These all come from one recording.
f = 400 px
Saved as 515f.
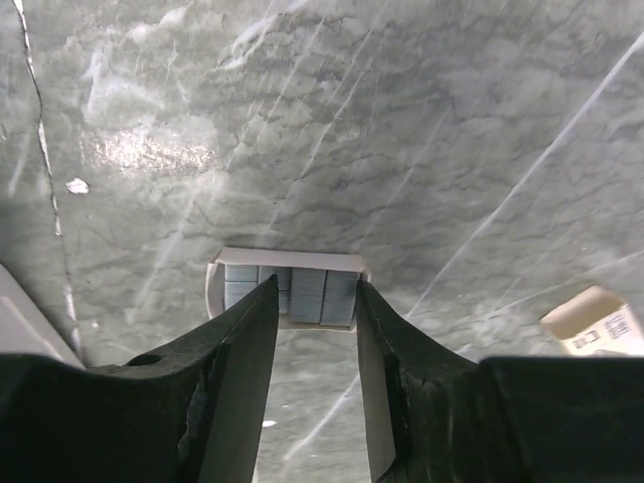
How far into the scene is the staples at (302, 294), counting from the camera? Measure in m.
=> About 0.160 meters.
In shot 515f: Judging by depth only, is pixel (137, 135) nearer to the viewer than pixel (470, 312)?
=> Yes.
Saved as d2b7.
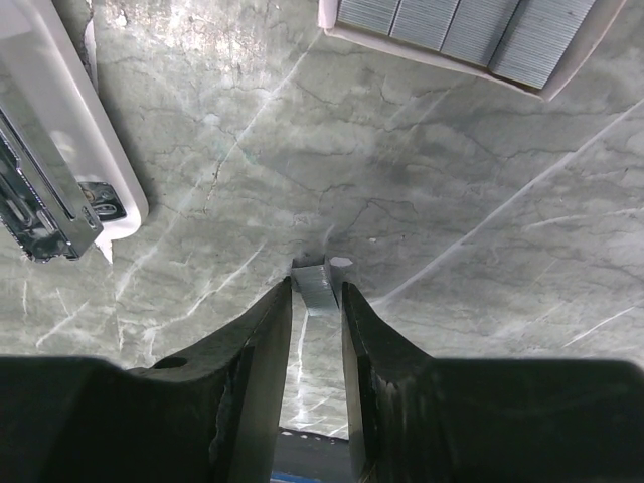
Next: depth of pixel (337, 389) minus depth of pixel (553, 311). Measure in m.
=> About 0.045 meters.
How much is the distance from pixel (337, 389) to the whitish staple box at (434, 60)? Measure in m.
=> About 0.162 meters.
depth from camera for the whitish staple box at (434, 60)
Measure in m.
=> About 0.091 meters.
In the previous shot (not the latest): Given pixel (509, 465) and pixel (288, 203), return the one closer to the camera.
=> Pixel (509, 465).
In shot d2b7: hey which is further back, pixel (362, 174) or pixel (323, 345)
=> Pixel (323, 345).
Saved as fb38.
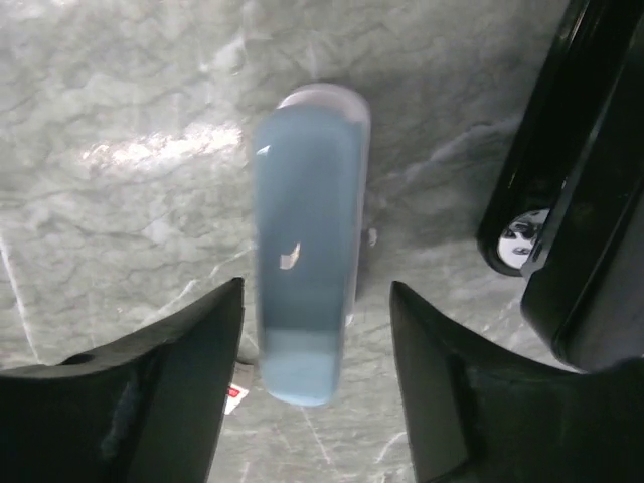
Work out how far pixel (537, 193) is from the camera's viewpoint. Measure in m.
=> About 0.142 meters.
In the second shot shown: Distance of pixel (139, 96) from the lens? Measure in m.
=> About 0.111 meters.
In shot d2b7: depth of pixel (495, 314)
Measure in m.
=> About 0.159 meters.
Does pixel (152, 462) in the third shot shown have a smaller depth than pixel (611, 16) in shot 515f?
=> Yes.
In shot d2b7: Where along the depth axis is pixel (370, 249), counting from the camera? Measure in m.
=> About 0.141 meters.
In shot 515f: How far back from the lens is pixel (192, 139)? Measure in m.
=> About 0.132 meters.
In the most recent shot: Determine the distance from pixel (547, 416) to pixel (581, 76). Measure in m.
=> About 0.113 meters.
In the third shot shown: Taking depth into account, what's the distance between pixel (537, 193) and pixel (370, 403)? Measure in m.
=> About 0.157 meters.
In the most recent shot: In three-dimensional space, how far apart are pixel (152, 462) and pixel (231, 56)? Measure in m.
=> About 0.111 meters.
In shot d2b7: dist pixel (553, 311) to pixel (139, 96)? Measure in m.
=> About 0.164 meters.
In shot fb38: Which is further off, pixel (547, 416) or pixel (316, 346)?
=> Pixel (316, 346).
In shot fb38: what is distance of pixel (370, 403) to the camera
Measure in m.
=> About 0.237 meters.
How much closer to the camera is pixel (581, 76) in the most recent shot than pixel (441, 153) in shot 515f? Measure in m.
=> 0.025 meters.
